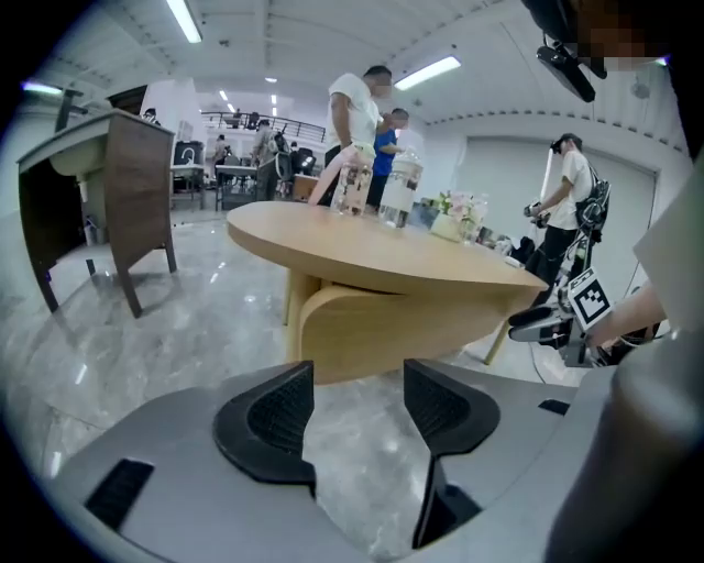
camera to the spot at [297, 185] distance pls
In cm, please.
The depth of the spot at [297, 185] is 268.6 cm.

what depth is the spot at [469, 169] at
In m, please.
Seen from the camera, the spot at [469, 169] lies at a depth of 2.590 m.

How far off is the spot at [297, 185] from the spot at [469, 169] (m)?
A straight line from the spot at [469, 169] to the spot at [297, 185] would be 3.355 m long.

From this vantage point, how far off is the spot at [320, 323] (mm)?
The distance between the lens and the spot at [320, 323] is 109 mm.

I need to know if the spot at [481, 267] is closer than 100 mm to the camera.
nope

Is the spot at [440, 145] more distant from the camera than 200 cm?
yep

